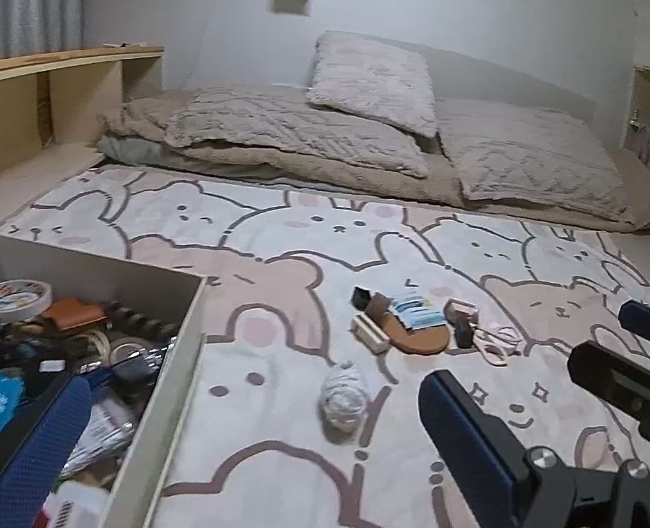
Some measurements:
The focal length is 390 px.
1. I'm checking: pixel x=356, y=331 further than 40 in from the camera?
No.
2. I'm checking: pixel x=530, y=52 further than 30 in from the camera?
Yes.
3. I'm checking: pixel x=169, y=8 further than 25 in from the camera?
Yes.
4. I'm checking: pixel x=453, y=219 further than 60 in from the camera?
No.
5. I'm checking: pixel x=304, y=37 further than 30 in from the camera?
Yes.
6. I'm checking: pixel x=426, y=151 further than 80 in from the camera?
No.
